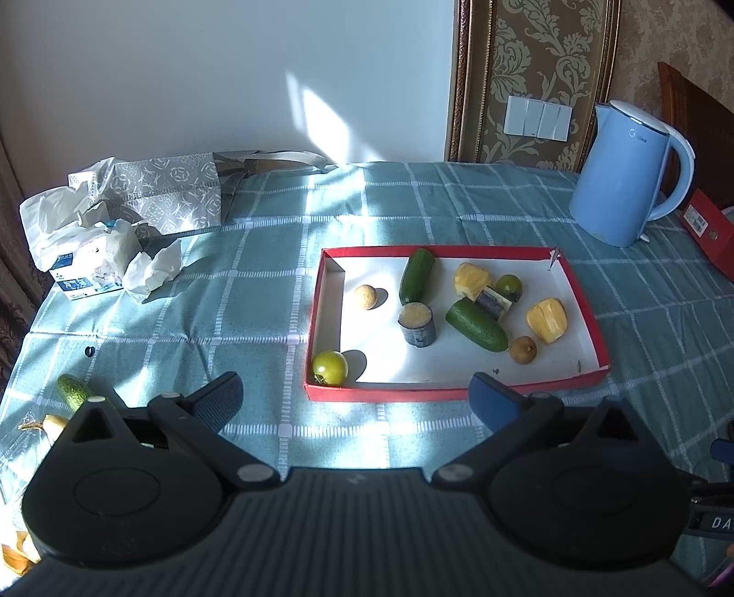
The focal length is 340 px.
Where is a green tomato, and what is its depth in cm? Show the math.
Position in the image: (330, 368)
Edges: (312, 368), (347, 368)
Size in pixels = 347 - 312 = 35 px
Real size: about 3.2 cm
Distance from the camera = focal length * real size / size in pixels = 340 * 3.2 / 35 = 31.1 cm
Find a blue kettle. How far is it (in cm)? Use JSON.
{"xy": [618, 187], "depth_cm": 41.4}
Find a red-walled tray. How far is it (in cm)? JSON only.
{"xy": [388, 369], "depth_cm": 33.1}
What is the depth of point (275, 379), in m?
0.329
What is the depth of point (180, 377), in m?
0.328
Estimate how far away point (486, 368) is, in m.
0.326
